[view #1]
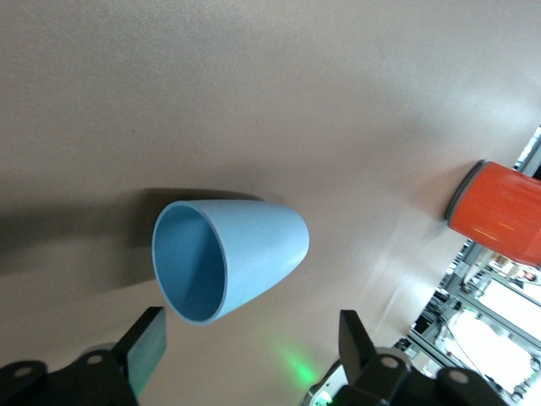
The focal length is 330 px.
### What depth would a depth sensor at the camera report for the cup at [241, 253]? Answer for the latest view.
0.175 m.

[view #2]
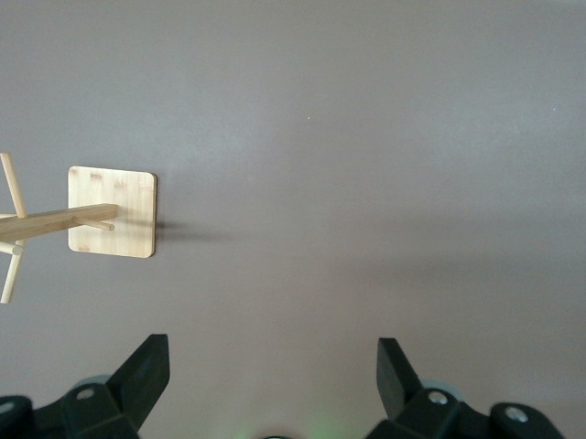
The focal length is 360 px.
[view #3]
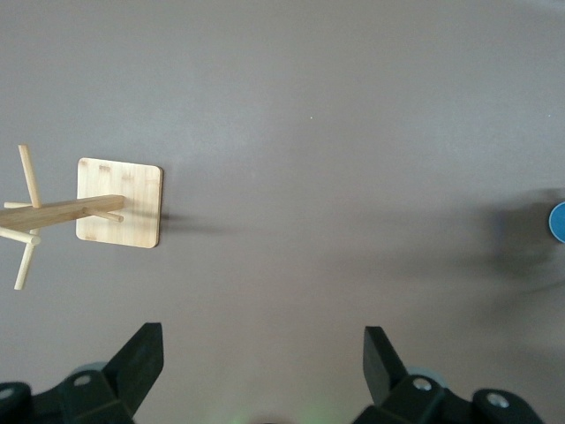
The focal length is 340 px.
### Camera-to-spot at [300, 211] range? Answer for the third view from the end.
0.315 m.

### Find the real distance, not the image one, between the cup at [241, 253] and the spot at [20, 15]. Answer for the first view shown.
0.135 m.

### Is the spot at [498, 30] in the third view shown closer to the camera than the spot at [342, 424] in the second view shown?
Yes.

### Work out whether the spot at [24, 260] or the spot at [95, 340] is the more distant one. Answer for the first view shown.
The spot at [95, 340].

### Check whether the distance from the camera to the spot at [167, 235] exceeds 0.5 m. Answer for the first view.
No.

